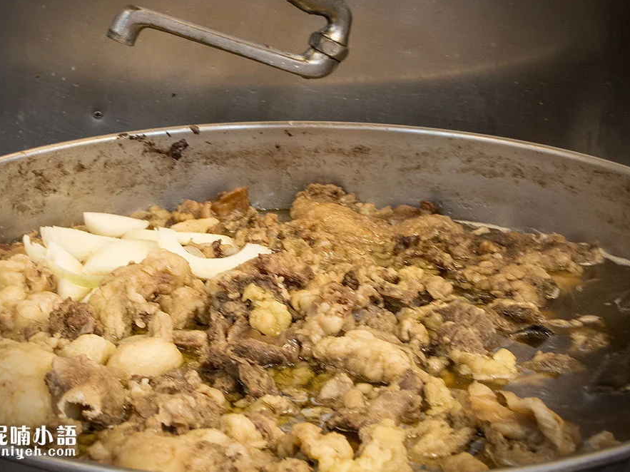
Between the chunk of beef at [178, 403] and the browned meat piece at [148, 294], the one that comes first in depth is the chunk of beef.
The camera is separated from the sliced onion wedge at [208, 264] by 76 cm.
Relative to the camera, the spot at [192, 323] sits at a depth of 71 cm.
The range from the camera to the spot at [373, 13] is 100 cm.
